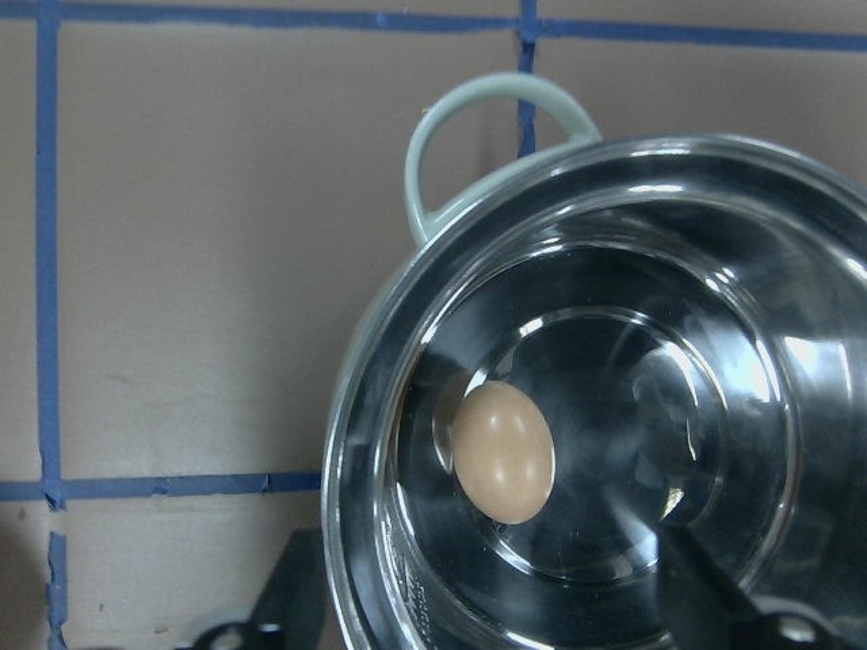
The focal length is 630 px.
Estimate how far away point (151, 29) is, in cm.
32.0
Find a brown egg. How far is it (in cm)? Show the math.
Pixel: (501, 440)
Opposite edges: (503, 382), (503, 522)
Apparent size = 522 − 382 = 140 px
Real size ≈ 6.1 cm
Distance = focal length × real size / apparent size = 630 × 6.1 / 140 = 27.4 cm
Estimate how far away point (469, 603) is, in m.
0.275
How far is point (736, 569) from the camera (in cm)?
29.0
